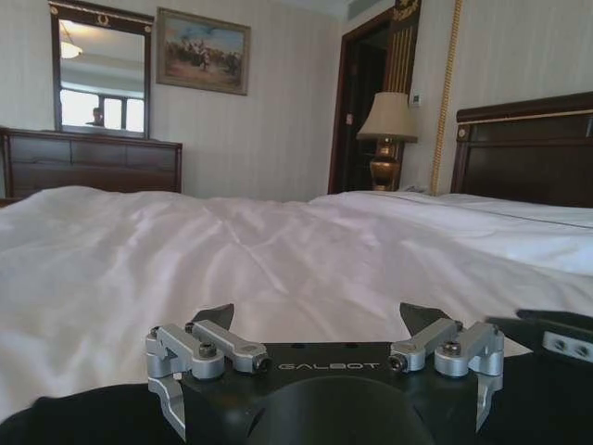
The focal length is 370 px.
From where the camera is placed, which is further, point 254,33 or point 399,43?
point 254,33

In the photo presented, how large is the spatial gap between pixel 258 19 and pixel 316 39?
60.1cm

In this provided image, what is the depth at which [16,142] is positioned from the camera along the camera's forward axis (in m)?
2.436

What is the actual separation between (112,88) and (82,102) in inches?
10.30

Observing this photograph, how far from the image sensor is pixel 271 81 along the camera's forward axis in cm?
351.8

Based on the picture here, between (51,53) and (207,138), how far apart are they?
1.316 meters

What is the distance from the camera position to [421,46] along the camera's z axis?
8.674ft

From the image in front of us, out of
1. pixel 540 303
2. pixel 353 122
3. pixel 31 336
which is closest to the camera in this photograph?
pixel 31 336

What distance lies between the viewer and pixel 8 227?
600mm

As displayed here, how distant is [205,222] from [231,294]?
0.442 meters

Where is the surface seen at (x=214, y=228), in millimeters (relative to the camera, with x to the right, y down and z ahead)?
(-178, 2, 778)

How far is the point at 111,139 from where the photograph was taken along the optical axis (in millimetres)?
2646

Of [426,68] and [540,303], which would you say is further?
[426,68]

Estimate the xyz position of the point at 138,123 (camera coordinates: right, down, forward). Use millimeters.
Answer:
(-1365, -885, 3110)

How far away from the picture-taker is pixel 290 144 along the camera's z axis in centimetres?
370.8

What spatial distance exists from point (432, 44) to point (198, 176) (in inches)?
86.96

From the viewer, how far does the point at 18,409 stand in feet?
0.746

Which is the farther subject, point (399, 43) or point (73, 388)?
point (399, 43)

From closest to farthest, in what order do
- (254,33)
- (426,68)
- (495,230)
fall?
(495,230), (426,68), (254,33)

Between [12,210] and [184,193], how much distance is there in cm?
266.6

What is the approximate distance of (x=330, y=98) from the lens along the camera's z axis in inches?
149.28

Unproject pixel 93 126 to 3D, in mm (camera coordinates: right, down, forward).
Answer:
(-1683, -827, 2980)

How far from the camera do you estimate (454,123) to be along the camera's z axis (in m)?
2.367
